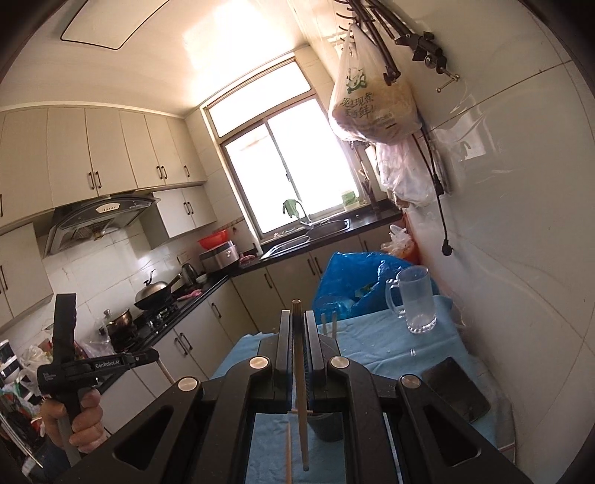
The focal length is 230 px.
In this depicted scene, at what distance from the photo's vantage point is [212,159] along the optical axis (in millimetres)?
2148

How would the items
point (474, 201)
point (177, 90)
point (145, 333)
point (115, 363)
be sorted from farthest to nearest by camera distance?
point (177, 90), point (145, 333), point (474, 201), point (115, 363)

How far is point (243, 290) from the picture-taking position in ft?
6.204

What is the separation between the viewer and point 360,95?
43.1cm

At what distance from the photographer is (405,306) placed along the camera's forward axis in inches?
19.67

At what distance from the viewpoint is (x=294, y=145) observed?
2.013m

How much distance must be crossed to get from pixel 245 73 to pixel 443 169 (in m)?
2.332

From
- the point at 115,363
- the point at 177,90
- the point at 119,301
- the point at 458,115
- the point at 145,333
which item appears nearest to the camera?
the point at 115,363

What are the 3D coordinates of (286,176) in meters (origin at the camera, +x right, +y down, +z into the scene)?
(-0.063, -0.793, 2.131)

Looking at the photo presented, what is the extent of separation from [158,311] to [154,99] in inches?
73.62

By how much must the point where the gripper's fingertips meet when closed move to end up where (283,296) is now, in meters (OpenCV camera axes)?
(-0.077, 0.272, 1.678)

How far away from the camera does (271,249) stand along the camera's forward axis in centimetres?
208.6

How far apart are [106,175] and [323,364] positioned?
1742 mm

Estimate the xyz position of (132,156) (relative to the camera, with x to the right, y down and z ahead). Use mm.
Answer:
(-1254, -789, 1335)

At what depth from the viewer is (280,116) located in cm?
194.4

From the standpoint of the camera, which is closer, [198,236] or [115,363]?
[115,363]

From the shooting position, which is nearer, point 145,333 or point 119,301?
point 145,333

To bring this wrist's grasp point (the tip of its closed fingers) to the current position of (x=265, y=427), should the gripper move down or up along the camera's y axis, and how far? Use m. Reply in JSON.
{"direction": "down", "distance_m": 0.325}

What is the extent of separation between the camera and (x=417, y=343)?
450 millimetres

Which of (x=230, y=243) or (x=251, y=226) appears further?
(x=251, y=226)

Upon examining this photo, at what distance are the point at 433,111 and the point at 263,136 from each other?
79.43 inches

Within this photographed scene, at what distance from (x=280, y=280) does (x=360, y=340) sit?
4.062 feet

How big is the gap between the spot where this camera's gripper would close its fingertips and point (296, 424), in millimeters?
386

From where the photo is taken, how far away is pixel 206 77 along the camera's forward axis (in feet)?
5.101

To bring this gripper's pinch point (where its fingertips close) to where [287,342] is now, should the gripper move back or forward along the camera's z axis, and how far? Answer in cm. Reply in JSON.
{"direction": "back", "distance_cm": 3.6}

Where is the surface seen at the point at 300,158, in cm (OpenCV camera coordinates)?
(7.3, -94.6, 204.5)

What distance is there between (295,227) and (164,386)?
182.1 cm
